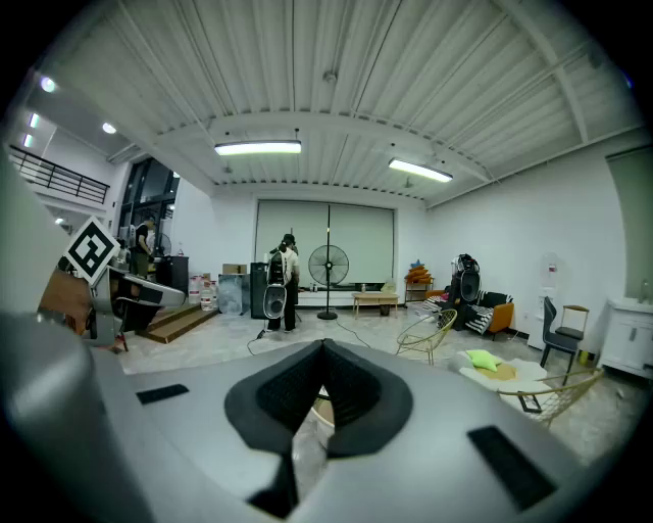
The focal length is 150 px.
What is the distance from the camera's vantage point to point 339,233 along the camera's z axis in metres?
3.527

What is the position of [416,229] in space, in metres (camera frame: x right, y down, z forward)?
(2.331, -0.959, 3.509)

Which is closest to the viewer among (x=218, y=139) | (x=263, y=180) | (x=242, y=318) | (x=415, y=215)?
(x=218, y=139)

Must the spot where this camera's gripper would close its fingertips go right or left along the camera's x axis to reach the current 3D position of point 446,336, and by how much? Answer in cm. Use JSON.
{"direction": "right", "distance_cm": 184.7}

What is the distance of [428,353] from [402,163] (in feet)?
7.973

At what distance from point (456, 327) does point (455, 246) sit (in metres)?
1.722

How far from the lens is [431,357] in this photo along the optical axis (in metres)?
1.399

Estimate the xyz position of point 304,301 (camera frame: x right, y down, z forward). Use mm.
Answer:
(-442, 761, 3313)

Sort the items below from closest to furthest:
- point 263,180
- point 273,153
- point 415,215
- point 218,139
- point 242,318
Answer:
point 218,139
point 273,153
point 242,318
point 263,180
point 415,215

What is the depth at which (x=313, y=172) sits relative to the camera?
2.698 meters

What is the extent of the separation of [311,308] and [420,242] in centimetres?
315.0

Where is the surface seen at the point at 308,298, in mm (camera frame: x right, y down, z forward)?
(-352, 693, 3322)

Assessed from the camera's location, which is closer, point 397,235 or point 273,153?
point 273,153

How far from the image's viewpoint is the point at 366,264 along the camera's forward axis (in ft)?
11.850

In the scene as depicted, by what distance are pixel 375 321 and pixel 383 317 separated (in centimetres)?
29.6

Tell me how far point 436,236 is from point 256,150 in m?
4.081

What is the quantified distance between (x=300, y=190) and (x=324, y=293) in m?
2.344

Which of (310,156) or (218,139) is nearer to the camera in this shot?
(218,139)

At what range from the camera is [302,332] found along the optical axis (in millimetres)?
2179

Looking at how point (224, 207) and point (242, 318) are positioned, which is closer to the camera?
point (242, 318)

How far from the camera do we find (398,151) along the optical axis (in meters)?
1.896

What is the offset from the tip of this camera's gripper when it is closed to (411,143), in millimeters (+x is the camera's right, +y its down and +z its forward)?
(1117, -1632, 1395)

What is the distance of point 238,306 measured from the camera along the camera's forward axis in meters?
2.642

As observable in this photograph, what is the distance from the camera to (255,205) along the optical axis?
3.161 m

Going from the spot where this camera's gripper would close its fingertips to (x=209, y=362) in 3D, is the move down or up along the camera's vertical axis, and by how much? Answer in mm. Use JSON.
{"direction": "down", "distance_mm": 908}

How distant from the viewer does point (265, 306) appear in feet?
6.126

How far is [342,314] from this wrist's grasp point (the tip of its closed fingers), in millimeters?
3152
